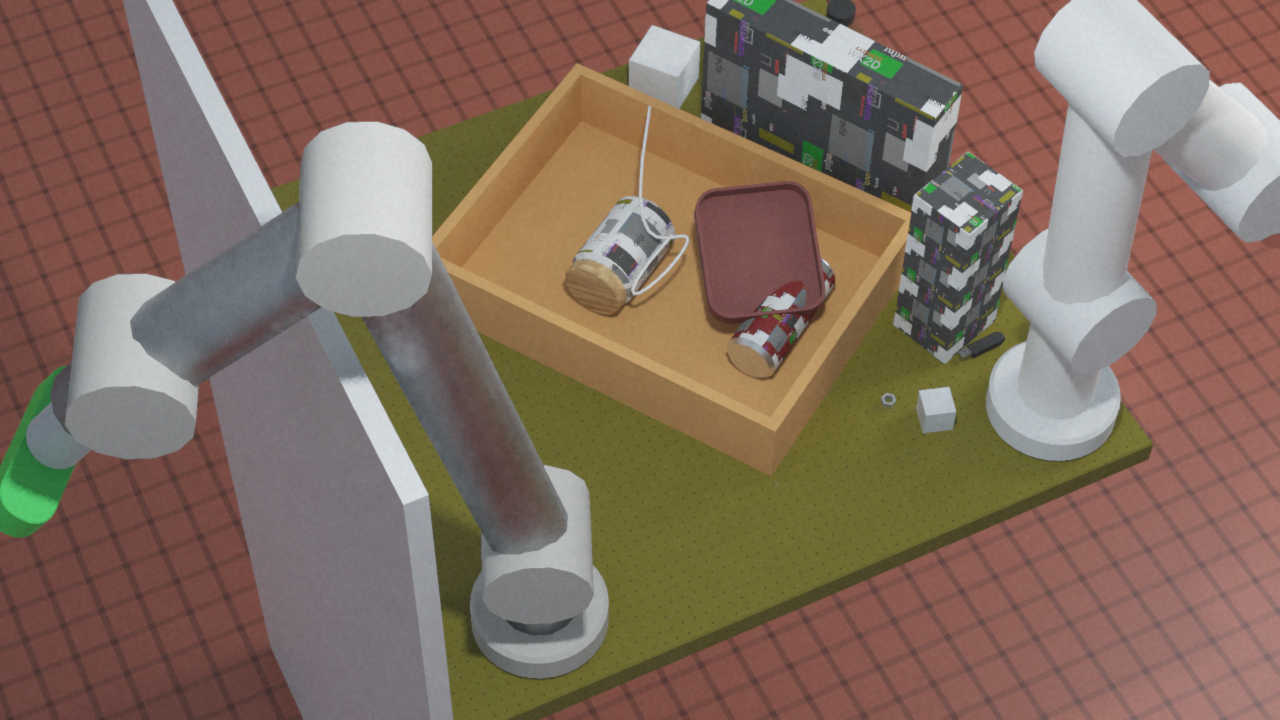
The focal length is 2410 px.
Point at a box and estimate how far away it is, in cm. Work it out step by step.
Location: (827, 97)
Edges: (705, 41), (950, 151)
Span in pixels = √((950 − 705)² + (151 − 41)²) = 269 px
Actual span ≈ 27.2 cm
Distance from the camera = focal length × actual span / span in pixels = 2410 × 27.2 / 269 = 243.7 cm
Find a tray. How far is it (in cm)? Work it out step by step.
Location: (757, 248)
Edges: (700, 260), (817, 243)
Span in pixels = √((817 − 700)² + (260 − 243)²) = 118 px
Actual span ≈ 11.7 cm
Distance from the camera = focal length × actual span / span in pixels = 2410 × 11.7 / 118 = 239.0 cm
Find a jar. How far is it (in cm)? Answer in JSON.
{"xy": [618, 255], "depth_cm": 235.2}
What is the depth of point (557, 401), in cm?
233.5
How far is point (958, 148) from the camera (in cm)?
372.5
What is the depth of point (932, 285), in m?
2.299
